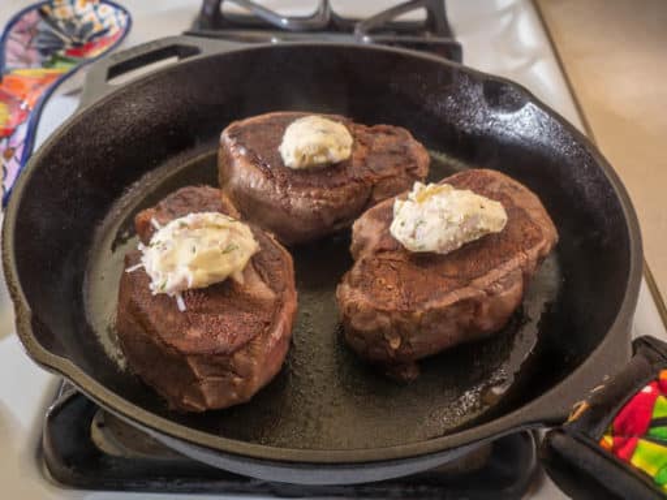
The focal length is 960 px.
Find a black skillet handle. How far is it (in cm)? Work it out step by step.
Location: (143, 60)
Edge pixels: (84, 85), (241, 43)
Span in the image = sqrt((241 - 84)^2 + (85 - 43)^2) = 163 px
Physical span ≈ 8.5 cm
Distance = focal length * physical span / span in the image = 960 * 8.5 / 163 = 50.1 cm
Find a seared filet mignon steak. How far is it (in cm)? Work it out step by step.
Location: (210, 318)
Edge pixels: (205, 409), (210, 188)
Span in the image = sqrt((210 - 205)^2 + (409 - 188)^2) = 221 px
Physical span ≈ 9.2 cm
Distance = focal length * physical span / span in the image = 960 * 9.2 / 221 = 40.0 cm
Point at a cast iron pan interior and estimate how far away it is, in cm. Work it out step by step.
Location: (317, 367)
Edge pixels: (9, 227), (635, 268)
Span in the image = sqrt((635 - 9)^2 + (268 - 227)^2) = 627 px
Physical span ≈ 29.9 cm
Distance = focal length * physical span / span in the image = 960 * 29.9 / 627 = 45.8 cm
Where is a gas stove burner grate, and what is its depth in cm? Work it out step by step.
Location: (163, 469)
Edge pixels: (42, 449), (530, 481)
Span in the image = sqrt((530 - 42)^2 + (481 - 449)^2) = 489 px
Physical span ≈ 20.1 cm
Distance = focal length * physical span / span in the image = 960 * 20.1 / 489 = 39.5 cm
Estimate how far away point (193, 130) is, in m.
0.53
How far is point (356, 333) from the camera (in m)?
0.41
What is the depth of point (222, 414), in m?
0.41
